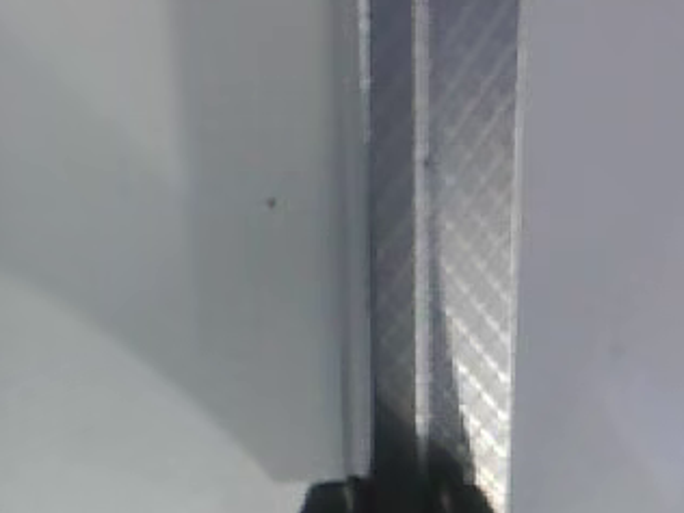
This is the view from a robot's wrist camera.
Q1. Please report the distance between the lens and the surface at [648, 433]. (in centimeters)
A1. about 15.3 cm

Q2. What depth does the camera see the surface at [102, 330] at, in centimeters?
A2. about 13.9 cm

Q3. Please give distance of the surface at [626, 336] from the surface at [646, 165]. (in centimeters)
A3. about 2.4 cm

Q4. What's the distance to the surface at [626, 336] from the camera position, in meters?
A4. about 0.147 m

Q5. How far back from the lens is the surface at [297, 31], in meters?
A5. about 0.129 m

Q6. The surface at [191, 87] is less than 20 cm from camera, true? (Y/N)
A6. Y

